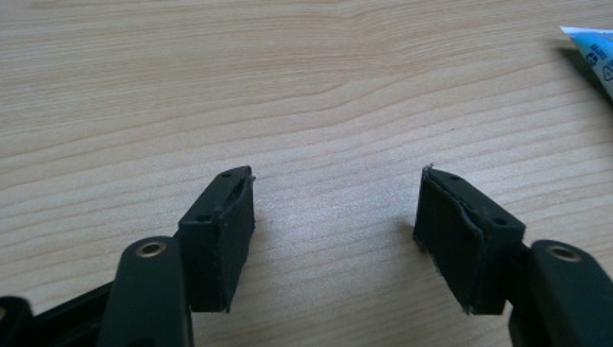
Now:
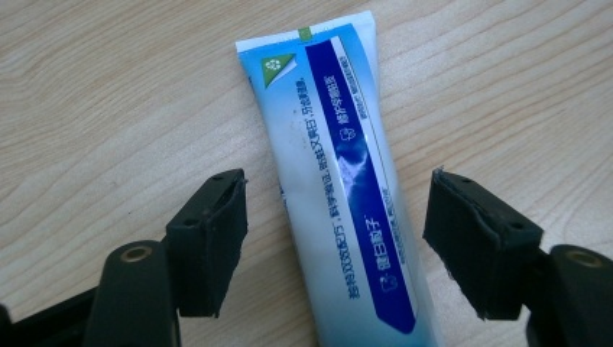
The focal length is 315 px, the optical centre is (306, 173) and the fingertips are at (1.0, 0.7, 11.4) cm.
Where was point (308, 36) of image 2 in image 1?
out of view
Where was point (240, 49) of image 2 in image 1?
[568, 32]
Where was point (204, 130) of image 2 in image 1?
[523, 86]
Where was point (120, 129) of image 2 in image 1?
[439, 67]
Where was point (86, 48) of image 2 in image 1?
[405, 12]
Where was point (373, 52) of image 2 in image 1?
out of view
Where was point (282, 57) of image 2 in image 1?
out of view
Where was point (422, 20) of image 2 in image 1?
out of view
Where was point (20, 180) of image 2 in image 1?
[344, 81]
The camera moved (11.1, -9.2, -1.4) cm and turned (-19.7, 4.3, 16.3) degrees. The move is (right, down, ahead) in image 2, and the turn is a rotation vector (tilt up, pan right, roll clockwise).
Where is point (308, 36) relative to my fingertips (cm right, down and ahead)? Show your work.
Match in image 1: out of view, so can't triangulate
Depth ≈ 13.1 cm
Right of the camera = (x - centre x) * depth / focal length = (308 - 306) * 13.1 / 315 = 0.1 cm
Down from the camera = (y - centre y) * depth / focal length = (36 - 173) * 13.1 / 315 = -5.7 cm
From the fingertips = (right, down, depth) - fingertips = (0.1, -5.7, 13.1) - (1.0, 0.7, 11.4) = (-0.9, -6.4, 1.7) cm
Between the fingers? no
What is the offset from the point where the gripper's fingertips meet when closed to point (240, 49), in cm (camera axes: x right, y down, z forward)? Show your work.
Match in image 1: (568, 32)
Lens distortion: small
Corrected for the turn = (568, 32) rotated by (19.7, -4.3, -16.3) degrees = (524, -204)
Disparity in x = 524 - 240 = 284 px
Pixels from centre = 524 - 306 = 218 px
Depth = (focal length * move right - pixels from centre * move ahead) / disparity = (315 * 11.1 - 218 * (-1.4)) / 284 = (3496.5 - (-305.2)) / 284 = 3801.7 / 284 = 13.4 cm
Right of the camera = (x - centre x) * depth / focal length = (240 - 306) * 13.4 / 315 = -2.8 cm
Down from the camera = (y - centre y) * depth / focal length = (49 - 173) * 13.4 / 315 = -5.3 cm
From the fingertips = (right, down, depth) - fingertips = (-2.8, -5.3, 13.4) - (1.0, 0.7, 11.4) = (-3.8, -6.0, 2.0) cm
Between the fingers? no
